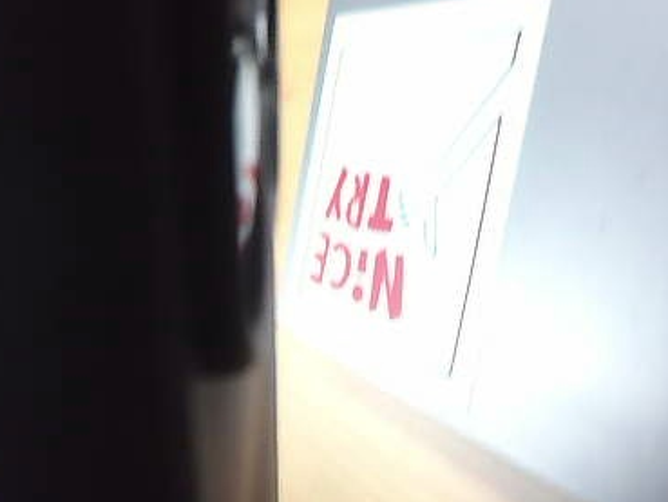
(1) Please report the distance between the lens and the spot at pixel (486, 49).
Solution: roughly 7.2 inches
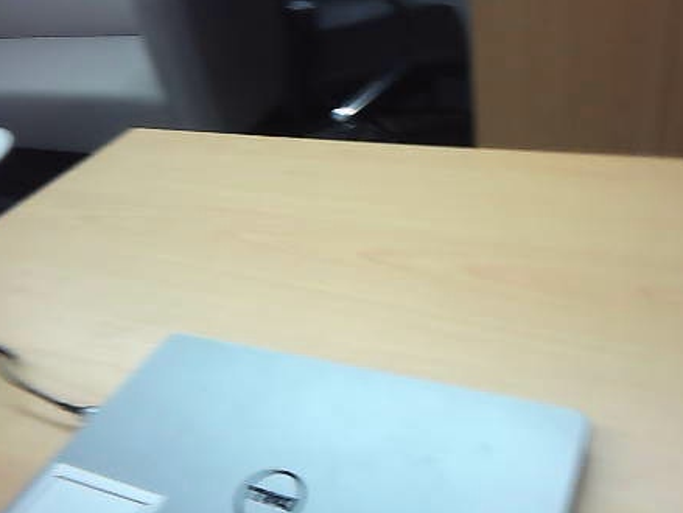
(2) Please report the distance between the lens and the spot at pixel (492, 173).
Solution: roughly 28.7 inches
